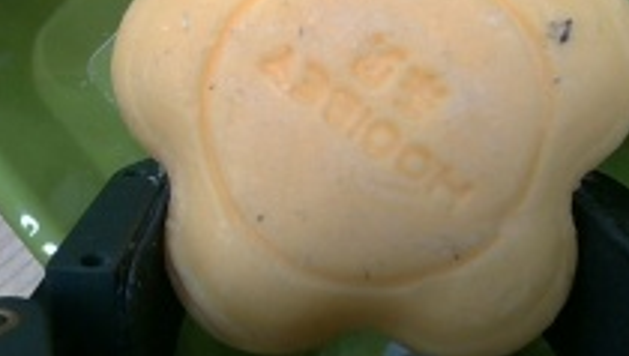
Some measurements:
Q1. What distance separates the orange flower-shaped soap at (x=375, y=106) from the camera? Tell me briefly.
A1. The depth of the orange flower-shaped soap at (x=375, y=106) is 0.06 metres.

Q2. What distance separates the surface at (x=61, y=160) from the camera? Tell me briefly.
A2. The depth of the surface at (x=61, y=160) is 0.10 metres.

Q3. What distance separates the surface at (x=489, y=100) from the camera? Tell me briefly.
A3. The depth of the surface at (x=489, y=100) is 0.06 metres.

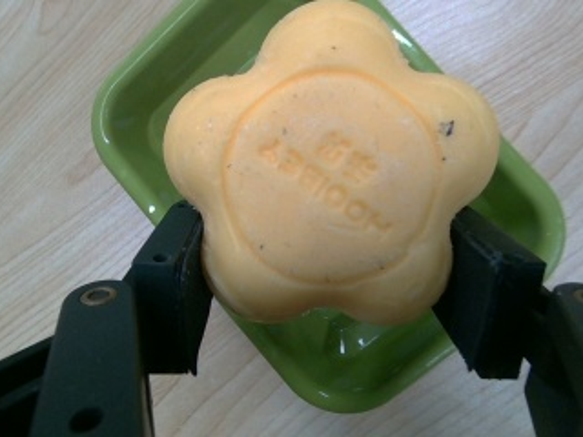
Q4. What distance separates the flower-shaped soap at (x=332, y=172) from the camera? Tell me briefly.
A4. The depth of the flower-shaped soap at (x=332, y=172) is 0.06 metres.

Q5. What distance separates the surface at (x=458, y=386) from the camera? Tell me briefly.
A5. The depth of the surface at (x=458, y=386) is 0.15 metres.

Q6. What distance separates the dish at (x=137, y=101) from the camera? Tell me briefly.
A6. The depth of the dish at (x=137, y=101) is 0.12 metres.

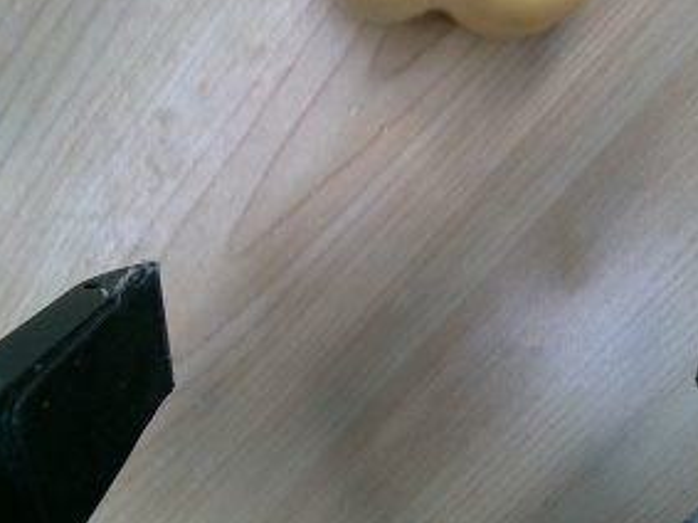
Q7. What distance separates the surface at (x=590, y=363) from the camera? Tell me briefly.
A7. The depth of the surface at (x=590, y=363) is 0.12 metres.

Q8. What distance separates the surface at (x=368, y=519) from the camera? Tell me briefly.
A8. The depth of the surface at (x=368, y=519) is 0.13 metres.

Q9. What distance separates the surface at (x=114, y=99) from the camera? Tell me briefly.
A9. The depth of the surface at (x=114, y=99) is 0.12 metres.

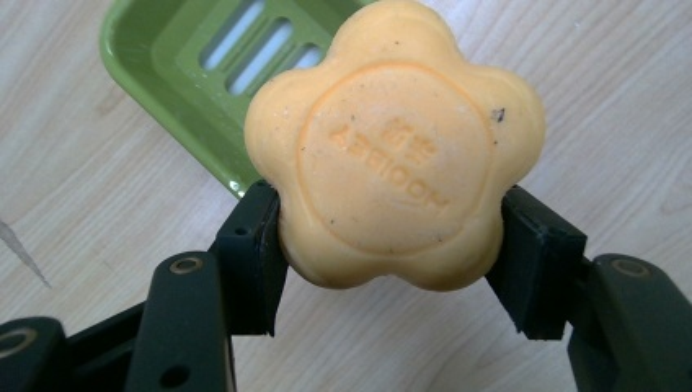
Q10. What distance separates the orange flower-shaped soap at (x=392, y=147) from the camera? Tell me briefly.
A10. The depth of the orange flower-shaped soap at (x=392, y=147) is 0.06 metres.

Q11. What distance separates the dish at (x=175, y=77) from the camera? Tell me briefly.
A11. The depth of the dish at (x=175, y=77) is 0.15 metres.

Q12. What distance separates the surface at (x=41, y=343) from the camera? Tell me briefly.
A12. The depth of the surface at (x=41, y=343) is 0.05 metres.

